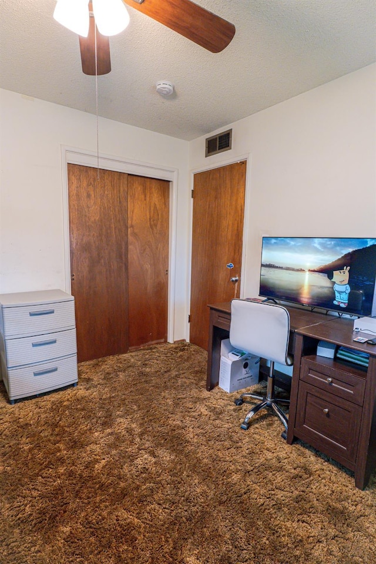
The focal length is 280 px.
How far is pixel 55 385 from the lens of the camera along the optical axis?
2.41 meters

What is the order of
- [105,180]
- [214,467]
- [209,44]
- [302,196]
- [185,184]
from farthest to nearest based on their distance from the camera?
1. [185,184]
2. [105,180]
3. [302,196]
4. [214,467]
5. [209,44]

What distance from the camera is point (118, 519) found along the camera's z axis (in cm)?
133

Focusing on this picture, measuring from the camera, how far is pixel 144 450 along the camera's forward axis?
176 cm

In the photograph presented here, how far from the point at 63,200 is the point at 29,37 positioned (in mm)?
1223

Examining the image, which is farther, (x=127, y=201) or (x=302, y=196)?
(x=127, y=201)

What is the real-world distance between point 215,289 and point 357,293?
5.17 ft

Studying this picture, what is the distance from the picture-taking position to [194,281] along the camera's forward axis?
3.51m

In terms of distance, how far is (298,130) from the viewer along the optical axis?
7.61ft

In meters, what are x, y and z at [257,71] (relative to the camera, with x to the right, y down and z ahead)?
(0.49, -1.50, 2.00)

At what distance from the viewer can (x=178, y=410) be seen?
2189 mm

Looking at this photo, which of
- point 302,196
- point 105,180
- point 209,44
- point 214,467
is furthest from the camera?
point 105,180

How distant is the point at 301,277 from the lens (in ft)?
7.14

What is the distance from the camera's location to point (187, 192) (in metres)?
3.52

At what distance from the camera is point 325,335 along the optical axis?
1649 mm

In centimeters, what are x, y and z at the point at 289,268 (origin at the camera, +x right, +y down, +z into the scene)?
(82, -11, 226)

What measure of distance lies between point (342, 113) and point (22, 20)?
2112mm

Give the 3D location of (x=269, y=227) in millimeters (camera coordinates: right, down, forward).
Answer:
(759, -503, 2604)

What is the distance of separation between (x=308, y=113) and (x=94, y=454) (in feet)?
9.49

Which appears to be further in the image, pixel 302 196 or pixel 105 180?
pixel 105 180

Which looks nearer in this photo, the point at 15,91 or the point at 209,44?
the point at 209,44

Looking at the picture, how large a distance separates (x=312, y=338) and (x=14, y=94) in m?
3.02

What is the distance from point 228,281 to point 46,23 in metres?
2.39
